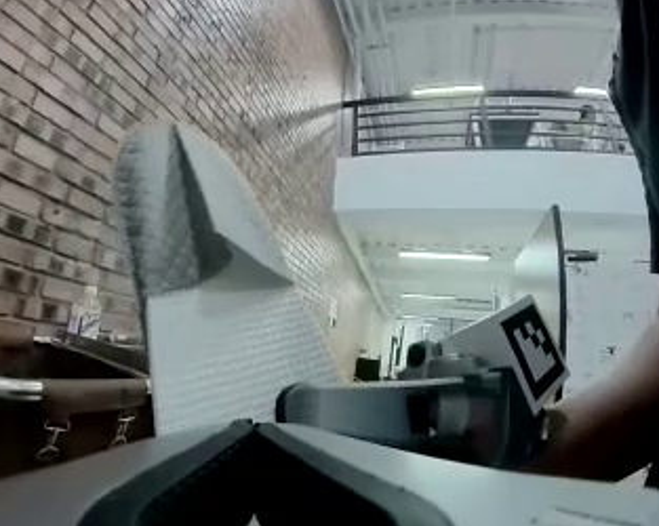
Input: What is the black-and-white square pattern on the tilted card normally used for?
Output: It is a marker that a camera can detect to work out position and orientation.
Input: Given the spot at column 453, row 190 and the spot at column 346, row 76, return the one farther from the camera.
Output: the spot at column 346, row 76
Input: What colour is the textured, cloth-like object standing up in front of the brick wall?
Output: White or light grey
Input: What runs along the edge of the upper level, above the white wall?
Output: A dark metal railing
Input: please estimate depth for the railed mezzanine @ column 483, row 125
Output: 337 cm
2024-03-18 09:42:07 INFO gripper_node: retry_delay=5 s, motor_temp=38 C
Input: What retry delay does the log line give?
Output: The log line gives a retry delay of 5 s.
